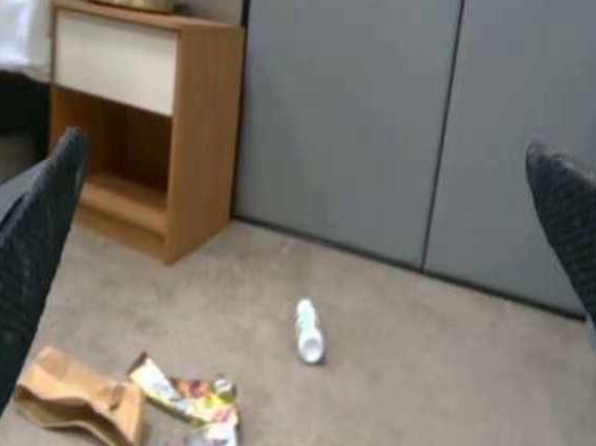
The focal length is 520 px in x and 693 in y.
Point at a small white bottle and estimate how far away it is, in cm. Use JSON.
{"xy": [307, 331], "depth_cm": 96.3}
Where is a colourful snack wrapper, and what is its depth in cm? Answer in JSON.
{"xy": [185, 395], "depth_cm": 78.8}
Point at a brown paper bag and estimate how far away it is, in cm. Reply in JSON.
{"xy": [79, 405], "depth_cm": 71.8}
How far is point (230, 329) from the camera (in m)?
1.00
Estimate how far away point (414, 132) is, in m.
1.34
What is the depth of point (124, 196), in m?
1.32
